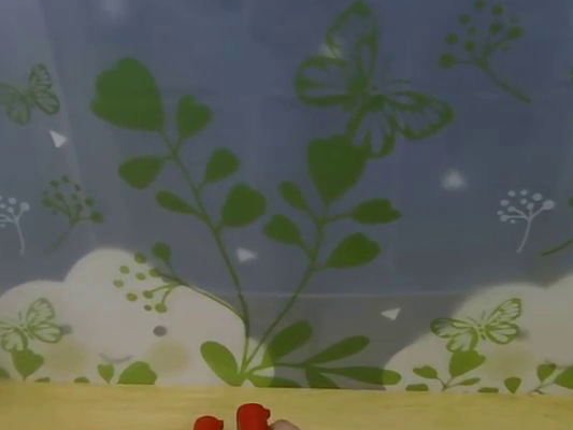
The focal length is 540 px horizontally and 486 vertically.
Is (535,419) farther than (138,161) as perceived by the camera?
Yes

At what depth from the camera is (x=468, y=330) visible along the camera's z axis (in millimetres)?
703

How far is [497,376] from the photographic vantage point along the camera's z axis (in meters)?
0.748

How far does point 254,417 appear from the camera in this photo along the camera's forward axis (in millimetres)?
606

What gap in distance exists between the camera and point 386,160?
60.2cm

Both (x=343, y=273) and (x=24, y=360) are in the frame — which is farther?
(x=24, y=360)

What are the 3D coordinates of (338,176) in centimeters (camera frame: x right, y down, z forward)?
(5.6, -4.7, 60.4)

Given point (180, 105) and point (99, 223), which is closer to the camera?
point (180, 105)

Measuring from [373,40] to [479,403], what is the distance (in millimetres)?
545

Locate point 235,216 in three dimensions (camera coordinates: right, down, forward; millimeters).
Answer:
(-61, 2, 634)

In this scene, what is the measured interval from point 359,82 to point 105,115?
0.882 ft

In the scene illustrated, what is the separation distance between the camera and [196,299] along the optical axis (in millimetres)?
694

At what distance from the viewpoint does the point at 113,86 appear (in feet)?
1.856

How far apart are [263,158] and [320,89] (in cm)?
10.1

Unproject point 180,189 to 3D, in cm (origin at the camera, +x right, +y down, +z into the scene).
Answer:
(-12.2, -3.2, 61.9)

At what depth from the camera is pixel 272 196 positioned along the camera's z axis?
616 mm

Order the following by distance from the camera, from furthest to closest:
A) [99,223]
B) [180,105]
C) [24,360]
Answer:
[24,360]
[99,223]
[180,105]

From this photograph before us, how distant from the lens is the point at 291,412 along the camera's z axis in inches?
27.72

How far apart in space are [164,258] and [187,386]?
229 mm

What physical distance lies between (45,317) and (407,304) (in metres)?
0.479

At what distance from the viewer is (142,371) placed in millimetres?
750

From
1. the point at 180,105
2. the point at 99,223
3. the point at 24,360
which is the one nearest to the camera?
the point at 180,105

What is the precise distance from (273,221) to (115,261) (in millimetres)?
219
